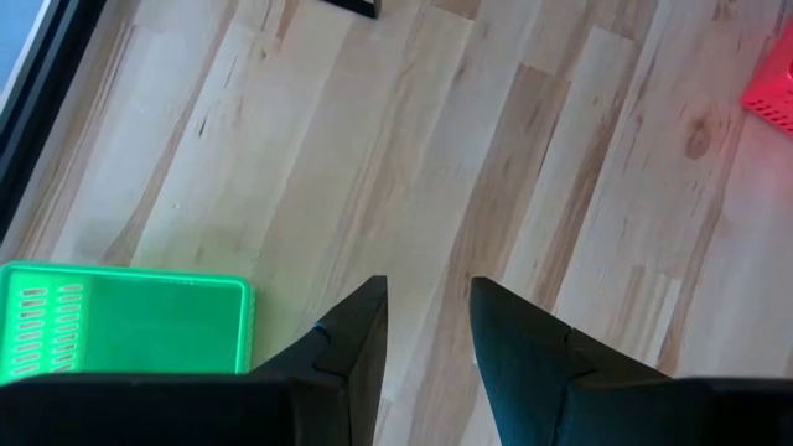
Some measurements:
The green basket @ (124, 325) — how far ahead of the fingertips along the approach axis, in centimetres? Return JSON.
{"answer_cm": 15.7}
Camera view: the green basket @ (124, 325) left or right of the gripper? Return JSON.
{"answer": "left"}
